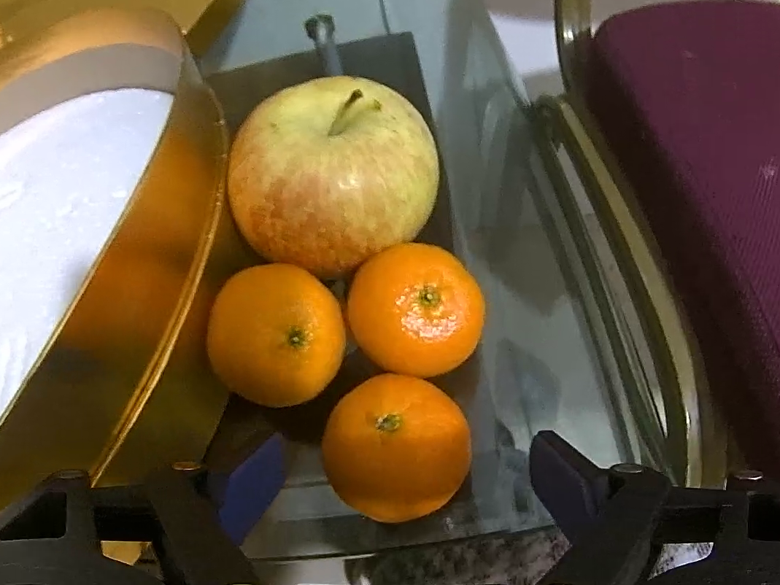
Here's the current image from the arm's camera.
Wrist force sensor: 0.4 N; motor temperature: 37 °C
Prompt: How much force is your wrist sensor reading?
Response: 0.4 N

Prompt: For a 2 in opening, is the apple at pixel 333,175 narrow enough?
Response: No

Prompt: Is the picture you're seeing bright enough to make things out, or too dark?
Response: Bright enough

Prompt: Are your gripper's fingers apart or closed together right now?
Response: The fingers are apart, with a wide gap between them.

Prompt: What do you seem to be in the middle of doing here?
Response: I seem to be reaching toward some fruit to pick up a piece.

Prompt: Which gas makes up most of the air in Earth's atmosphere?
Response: Nitrogen

